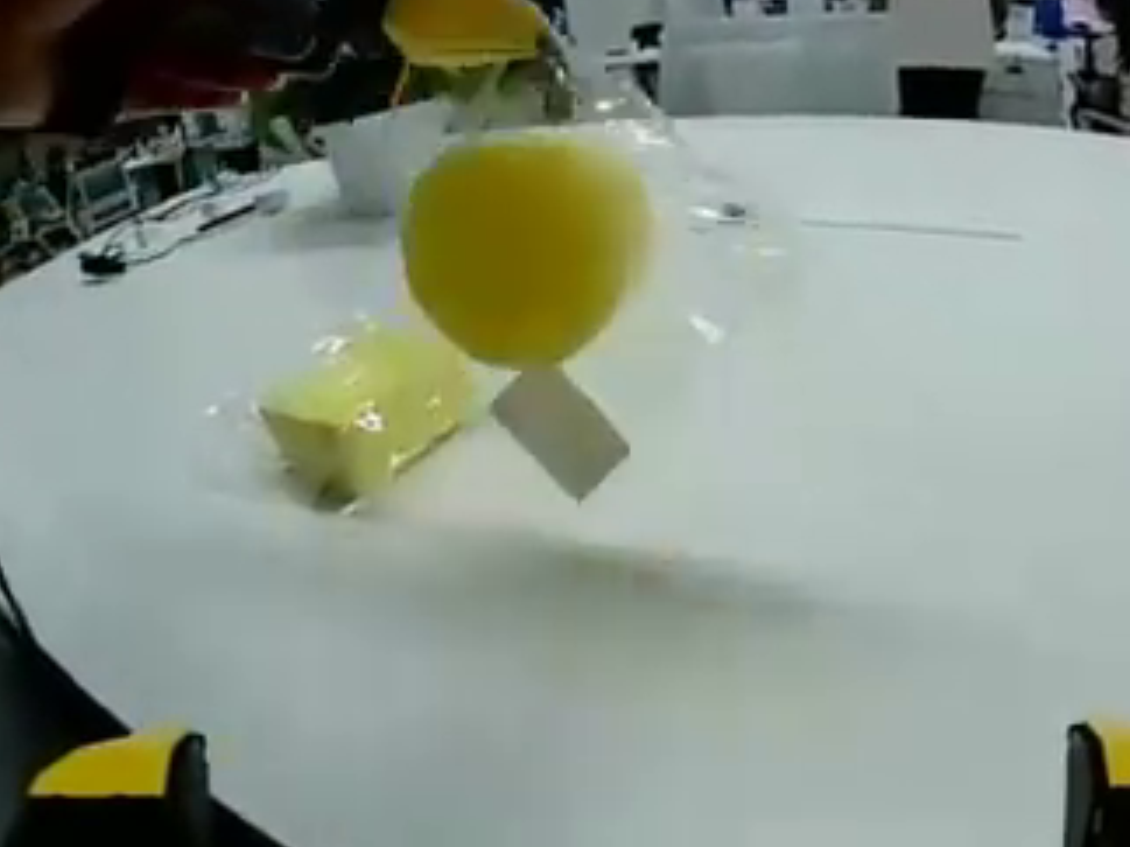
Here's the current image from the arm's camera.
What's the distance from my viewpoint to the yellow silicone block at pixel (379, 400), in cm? 32.5
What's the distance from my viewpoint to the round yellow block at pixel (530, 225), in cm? 20.4
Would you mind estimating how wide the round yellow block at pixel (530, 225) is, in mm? 74
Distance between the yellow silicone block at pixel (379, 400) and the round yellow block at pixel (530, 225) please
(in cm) 15.7
